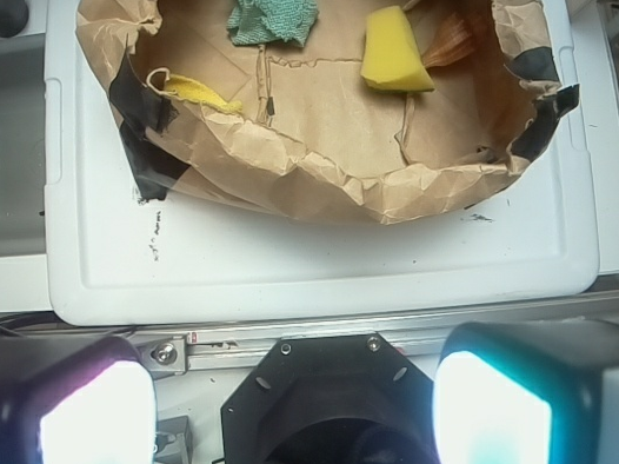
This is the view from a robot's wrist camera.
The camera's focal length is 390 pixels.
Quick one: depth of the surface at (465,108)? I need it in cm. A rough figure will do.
approx. 29cm
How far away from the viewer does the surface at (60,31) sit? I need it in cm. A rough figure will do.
approx. 29cm
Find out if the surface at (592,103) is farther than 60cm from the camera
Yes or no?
no
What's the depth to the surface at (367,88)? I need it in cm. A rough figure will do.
approx. 30cm
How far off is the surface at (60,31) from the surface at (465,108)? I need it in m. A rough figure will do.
approx. 0.33m
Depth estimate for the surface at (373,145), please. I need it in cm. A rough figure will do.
approx. 30cm
